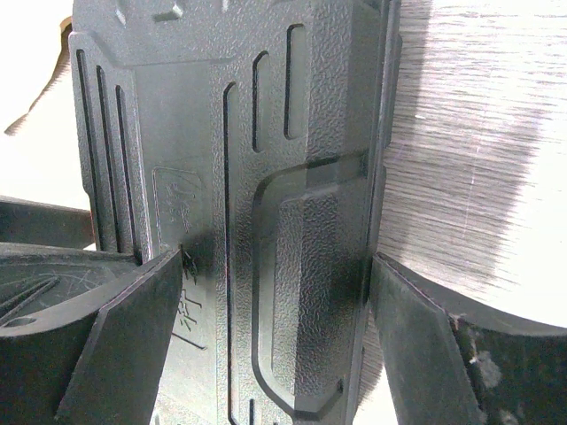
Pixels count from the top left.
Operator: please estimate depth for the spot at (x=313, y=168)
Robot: 10.5 cm
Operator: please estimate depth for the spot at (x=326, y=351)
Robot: 12.2 cm
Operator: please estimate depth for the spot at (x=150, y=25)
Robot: 13.0 cm
